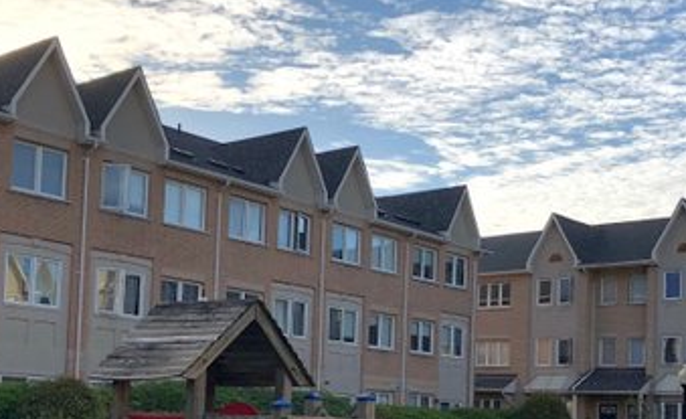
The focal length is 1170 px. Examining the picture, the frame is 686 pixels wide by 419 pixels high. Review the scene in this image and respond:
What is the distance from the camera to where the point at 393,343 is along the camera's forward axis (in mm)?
47029

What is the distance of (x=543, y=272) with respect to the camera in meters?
64.3

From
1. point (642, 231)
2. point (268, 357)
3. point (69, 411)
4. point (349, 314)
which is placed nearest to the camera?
point (268, 357)

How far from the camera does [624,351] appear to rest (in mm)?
61332

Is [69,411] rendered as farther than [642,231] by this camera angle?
No

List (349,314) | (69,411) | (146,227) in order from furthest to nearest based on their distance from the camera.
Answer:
(349,314) → (146,227) → (69,411)

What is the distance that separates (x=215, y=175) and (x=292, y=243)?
4.83 m

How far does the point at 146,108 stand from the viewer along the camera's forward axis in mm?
36242

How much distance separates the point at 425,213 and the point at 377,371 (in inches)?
349

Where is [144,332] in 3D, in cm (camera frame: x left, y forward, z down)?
(229, 1356, 143)

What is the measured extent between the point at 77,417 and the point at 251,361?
937 centimetres

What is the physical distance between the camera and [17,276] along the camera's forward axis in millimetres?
32460

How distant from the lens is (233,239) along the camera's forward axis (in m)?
39.4

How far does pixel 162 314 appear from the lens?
13.8m

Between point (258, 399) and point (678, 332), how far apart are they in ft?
113

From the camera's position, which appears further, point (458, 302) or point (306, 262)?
point (458, 302)

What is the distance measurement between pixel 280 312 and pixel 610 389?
2434cm

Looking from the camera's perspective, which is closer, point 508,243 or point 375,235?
point 375,235

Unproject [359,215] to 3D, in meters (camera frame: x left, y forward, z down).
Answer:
(-0.63, 45.14, 0.24)

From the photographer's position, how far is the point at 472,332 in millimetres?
51901

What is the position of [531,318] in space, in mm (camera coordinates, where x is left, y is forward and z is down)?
(-10399, 64464, 6035)

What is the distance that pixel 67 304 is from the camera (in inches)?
1328

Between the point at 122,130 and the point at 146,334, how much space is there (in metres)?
22.8
